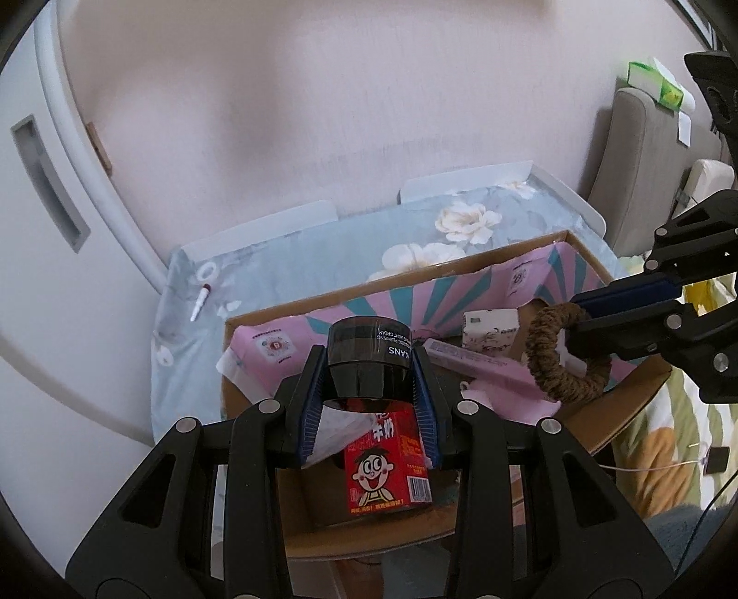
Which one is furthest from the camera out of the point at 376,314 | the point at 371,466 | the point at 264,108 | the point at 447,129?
the point at 447,129

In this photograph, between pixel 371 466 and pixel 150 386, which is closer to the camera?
pixel 371 466

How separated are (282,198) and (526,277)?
326 mm

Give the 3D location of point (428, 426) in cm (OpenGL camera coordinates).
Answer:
(1.8, -4.1, -7.9)

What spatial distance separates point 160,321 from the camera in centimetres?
29.9

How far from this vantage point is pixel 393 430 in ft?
0.59

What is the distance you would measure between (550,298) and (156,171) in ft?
1.67

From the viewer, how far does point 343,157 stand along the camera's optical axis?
363 mm

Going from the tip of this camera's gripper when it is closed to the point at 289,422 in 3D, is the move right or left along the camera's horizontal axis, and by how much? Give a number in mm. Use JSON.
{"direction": "left", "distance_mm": 22}

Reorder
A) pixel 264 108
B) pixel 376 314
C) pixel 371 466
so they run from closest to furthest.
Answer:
pixel 371 466 < pixel 376 314 < pixel 264 108

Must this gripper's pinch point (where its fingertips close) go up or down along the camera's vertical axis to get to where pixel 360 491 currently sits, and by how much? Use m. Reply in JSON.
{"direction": "down", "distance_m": 0.098}

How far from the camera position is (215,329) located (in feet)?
1.05

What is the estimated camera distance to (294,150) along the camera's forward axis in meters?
0.34

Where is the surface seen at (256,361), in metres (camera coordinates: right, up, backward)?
(-0.088, -0.057, -0.214)

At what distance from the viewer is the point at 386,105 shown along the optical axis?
31.8 centimetres

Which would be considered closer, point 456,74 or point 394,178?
point 456,74

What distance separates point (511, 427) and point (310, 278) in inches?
12.32

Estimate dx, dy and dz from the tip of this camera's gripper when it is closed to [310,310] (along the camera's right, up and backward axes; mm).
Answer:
(-41, 20, -75)

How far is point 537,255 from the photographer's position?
0.735 feet

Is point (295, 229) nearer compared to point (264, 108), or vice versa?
point (264, 108)

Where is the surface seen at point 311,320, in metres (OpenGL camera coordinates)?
(-0.042, -0.023, -0.211)

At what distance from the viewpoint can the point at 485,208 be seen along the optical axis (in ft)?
1.33

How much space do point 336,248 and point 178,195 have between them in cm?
24.3

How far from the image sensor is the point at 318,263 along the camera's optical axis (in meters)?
0.37

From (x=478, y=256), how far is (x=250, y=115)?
30.3cm

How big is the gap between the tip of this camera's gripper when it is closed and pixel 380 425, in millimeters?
81

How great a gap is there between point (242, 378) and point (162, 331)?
7.74 inches
